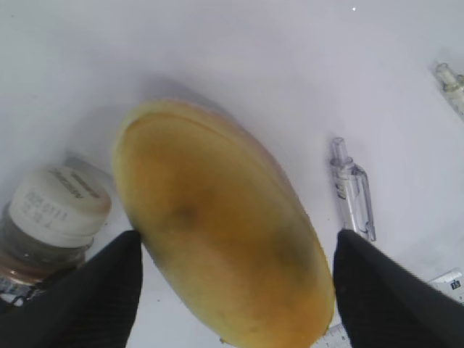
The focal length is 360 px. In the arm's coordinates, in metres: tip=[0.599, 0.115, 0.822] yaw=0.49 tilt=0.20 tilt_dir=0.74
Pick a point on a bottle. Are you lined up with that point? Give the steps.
Bottle: at (55, 213)
Where the gripper would land: (239, 255)
Gap right in the picture ~ -0.060 m
Gap up in the picture ~ 0.014 m
Picture right, in the arm's axes = (cos(yaw), sin(yaw)) = (cos(0.49), sin(0.49)) = (0.882, 0.471)
Picture up, in the arm's axes = (-sin(yaw), cos(yaw)) = (-0.471, 0.882)
Move = gap right * picture right + gap up * picture up = -0.060 * (0.882, 0.471) + 0.014 * (-0.471, 0.882) = (-0.060, -0.016) m
Goal = tip + move = (0.599, 0.115) + (-0.060, -0.016) = (0.539, 0.099) m
Length of the move = sqrt((-0.060)**2 + (-0.016)**2) = 0.062 m
Lined up (within 0.02 m)? 0.062 >= 0.02, so no
